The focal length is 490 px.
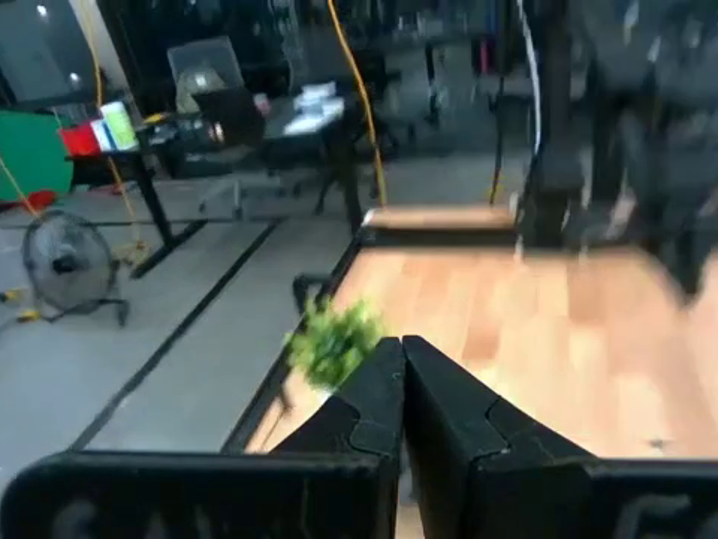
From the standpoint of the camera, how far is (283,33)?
3109 millimetres

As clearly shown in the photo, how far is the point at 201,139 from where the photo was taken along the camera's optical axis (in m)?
2.144

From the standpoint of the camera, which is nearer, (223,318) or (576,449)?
(576,449)

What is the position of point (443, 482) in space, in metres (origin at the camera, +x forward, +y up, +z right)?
(0.072, -0.032, 0.013)

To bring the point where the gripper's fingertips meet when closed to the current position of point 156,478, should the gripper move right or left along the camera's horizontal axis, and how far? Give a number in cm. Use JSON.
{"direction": "left", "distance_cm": 2.4}

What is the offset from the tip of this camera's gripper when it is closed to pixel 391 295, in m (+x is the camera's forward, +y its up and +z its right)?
(0.680, -0.022, 0.042)

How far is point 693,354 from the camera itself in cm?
58.6

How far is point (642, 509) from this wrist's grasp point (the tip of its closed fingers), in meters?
0.075

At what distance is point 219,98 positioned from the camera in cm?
217.4

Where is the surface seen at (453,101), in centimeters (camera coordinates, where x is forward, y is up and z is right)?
(360.1, 124.7, 70.2)

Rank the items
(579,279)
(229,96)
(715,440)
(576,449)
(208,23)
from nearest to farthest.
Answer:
(576,449) < (715,440) < (579,279) < (229,96) < (208,23)

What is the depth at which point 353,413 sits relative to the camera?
68 millimetres

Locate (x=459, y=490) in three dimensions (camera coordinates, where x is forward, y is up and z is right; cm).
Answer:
(6.4, -2.9, 1.3)

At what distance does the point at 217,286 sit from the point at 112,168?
1862 mm

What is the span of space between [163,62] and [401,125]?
1.780m

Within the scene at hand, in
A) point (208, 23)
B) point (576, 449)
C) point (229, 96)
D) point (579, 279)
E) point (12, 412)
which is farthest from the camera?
point (208, 23)

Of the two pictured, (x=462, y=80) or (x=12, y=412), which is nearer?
(x=12, y=412)

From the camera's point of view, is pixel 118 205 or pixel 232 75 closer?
pixel 232 75

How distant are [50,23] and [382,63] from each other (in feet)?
7.869

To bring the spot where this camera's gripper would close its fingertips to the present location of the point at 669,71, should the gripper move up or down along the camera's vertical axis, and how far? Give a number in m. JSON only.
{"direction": "up", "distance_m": 0.199}

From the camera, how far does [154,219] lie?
286.1 cm

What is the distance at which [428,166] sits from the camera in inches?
129.32

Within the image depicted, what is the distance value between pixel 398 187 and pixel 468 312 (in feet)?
7.919

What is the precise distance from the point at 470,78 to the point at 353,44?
35.07 inches

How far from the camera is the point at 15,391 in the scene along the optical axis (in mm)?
1865

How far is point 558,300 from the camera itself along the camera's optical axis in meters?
0.711

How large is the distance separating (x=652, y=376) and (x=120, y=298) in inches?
88.59
